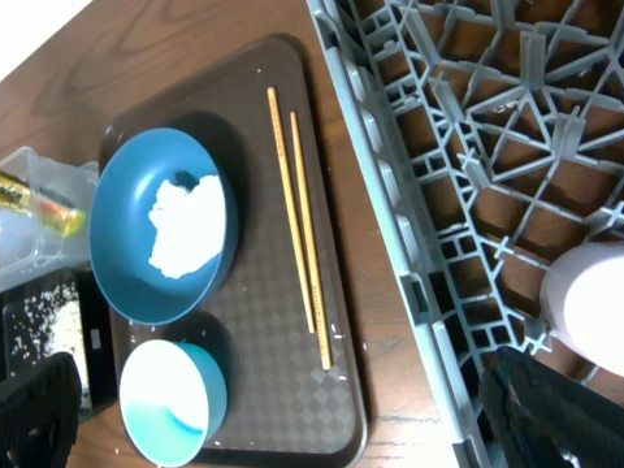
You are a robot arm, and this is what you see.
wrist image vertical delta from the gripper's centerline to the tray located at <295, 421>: Down: 9.6 in.
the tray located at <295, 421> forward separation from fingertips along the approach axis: 8.1 in.
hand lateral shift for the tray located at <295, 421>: Right: 0.7 in.
